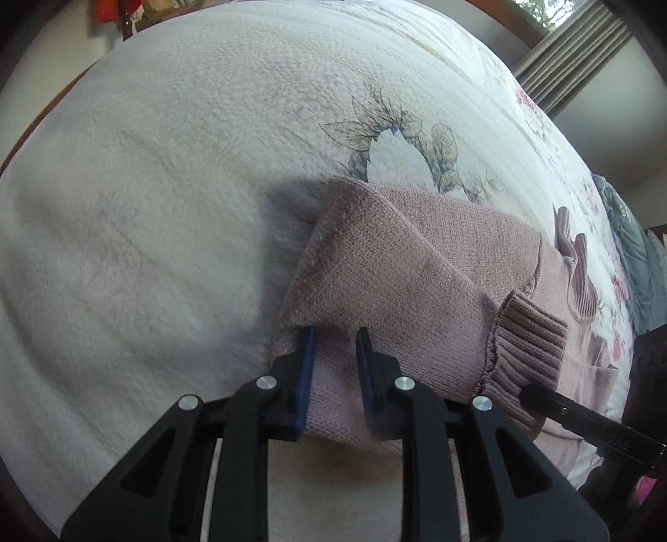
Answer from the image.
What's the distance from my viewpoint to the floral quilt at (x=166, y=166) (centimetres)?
11.5
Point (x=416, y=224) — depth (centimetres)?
15.4
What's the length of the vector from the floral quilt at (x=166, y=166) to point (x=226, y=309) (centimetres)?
9.1
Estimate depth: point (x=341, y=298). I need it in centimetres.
12.6
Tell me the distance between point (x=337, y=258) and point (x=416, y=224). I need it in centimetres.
6.3
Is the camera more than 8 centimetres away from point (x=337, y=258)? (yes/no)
Yes
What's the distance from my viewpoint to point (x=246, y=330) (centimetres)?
11.7
